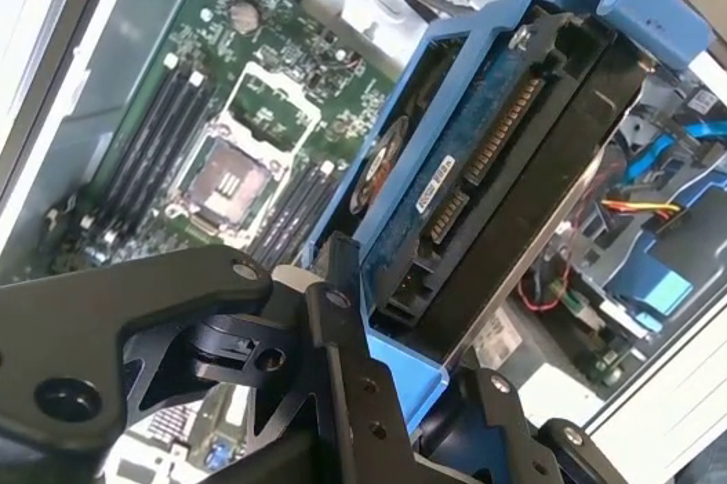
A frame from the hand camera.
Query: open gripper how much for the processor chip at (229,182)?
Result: About 2.0 inches
